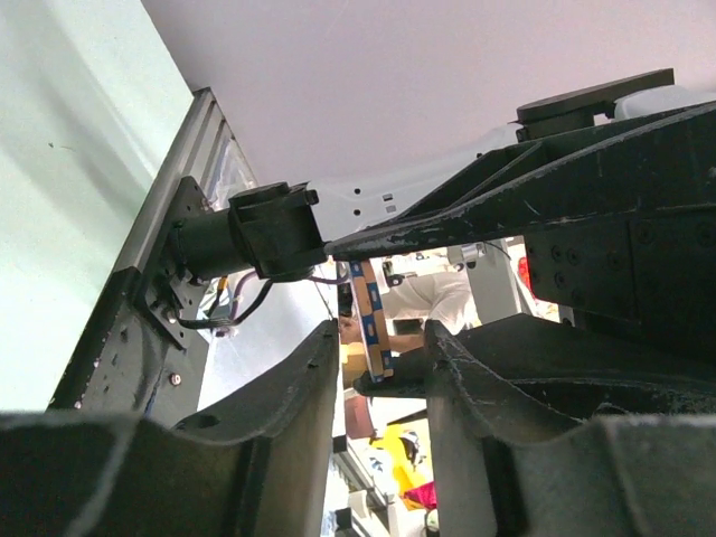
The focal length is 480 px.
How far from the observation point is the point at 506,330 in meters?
0.16

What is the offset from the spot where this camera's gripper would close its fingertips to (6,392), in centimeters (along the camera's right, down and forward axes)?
(-19.7, 4.7, 12.0)

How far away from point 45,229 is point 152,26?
0.36 metres

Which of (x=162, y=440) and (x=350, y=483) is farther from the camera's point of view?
(x=350, y=483)

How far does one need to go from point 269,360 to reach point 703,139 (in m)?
0.59

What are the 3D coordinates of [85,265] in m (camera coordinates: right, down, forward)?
(-0.195, -0.002, 0.355)

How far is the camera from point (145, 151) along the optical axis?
48.3 cm

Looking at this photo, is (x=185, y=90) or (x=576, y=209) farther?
(x=185, y=90)

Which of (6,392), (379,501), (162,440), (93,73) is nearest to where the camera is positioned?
(162,440)

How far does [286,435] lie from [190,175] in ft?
1.70

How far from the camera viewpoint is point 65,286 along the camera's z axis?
0.33m

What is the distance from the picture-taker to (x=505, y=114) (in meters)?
0.73

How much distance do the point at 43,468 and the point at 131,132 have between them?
1.620 feet

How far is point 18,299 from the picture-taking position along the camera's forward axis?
0.29m

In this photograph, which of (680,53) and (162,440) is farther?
(680,53)

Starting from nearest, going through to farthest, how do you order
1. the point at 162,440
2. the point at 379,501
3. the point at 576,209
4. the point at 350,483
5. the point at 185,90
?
1. the point at 162,440
2. the point at 576,209
3. the point at 185,90
4. the point at 350,483
5. the point at 379,501

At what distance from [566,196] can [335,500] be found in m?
0.73

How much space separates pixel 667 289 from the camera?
128mm

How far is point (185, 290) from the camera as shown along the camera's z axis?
0.46 meters

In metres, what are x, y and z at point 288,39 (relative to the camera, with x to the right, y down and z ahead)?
(-0.092, -0.304, 0.644)

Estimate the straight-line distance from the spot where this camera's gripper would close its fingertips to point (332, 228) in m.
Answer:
0.28

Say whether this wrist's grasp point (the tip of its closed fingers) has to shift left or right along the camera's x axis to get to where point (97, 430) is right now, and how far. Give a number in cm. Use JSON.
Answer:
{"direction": "left", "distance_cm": 2.6}

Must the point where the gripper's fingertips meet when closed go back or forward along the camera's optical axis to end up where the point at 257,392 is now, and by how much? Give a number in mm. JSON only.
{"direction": "back", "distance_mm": 58}

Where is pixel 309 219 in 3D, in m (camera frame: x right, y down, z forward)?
(-0.042, -0.042, 0.422)

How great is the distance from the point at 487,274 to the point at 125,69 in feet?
2.72

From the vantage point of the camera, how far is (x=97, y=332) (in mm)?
350

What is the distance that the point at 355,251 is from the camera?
14.5 centimetres
